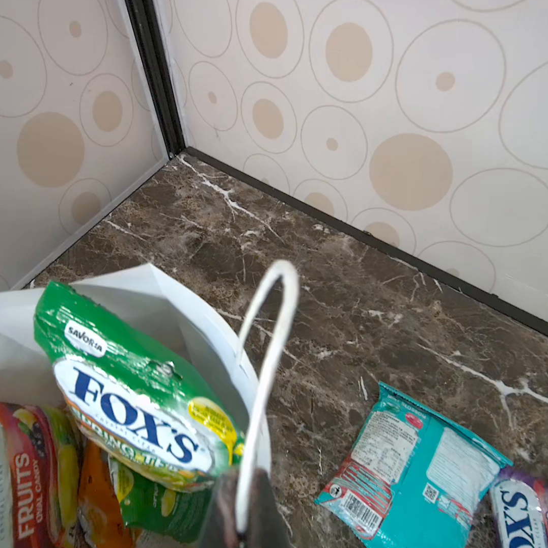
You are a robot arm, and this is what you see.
Q: If the wrist camera were aimed at the green packet at pixel column 143, row 405, which way should it pan to aim at the teal packet at pixel column 408, row 485, left or right?
A: right
Q: Were the wrist camera rolled upside down about its lens axis, would the green packet at pixel column 143, row 405 show up to the right or left of the teal packet at pixel column 408, row 485?
A: right
